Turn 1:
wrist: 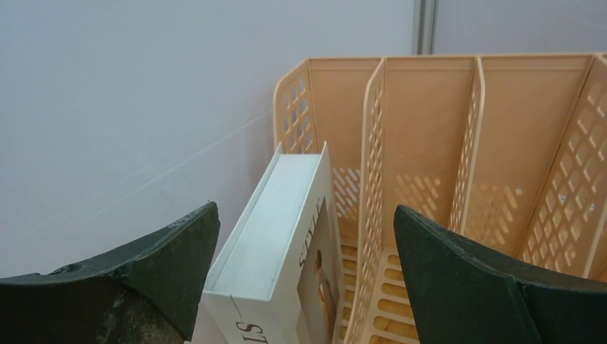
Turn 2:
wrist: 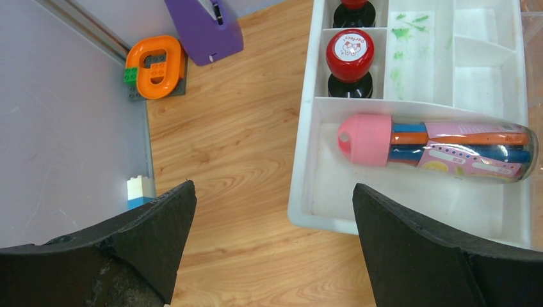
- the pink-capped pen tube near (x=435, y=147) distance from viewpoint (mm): 202
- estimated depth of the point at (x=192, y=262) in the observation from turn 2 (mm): 476
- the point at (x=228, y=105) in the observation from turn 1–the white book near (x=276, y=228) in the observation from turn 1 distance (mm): 143
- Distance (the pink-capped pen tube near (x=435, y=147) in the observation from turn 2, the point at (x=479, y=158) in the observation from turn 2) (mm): 29
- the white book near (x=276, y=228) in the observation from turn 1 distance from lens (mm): 193
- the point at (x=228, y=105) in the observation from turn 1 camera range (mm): 284
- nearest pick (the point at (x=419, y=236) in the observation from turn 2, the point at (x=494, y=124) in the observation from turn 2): point at (x=419, y=236) in the observation from turn 2
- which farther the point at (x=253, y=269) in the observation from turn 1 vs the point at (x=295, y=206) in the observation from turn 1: point at (x=295, y=206) in the observation from turn 1
